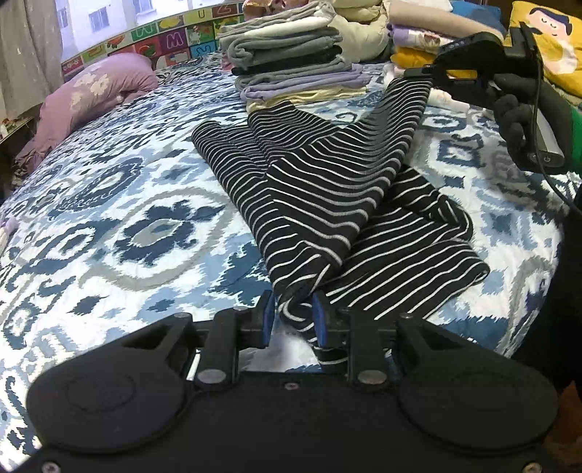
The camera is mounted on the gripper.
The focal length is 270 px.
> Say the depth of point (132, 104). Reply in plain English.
Close to 87.5 cm.
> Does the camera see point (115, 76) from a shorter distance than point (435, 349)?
no
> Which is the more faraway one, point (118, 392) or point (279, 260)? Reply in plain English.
My answer is point (279, 260).
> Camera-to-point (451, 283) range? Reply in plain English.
About 17.0 cm.
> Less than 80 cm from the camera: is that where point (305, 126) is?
yes
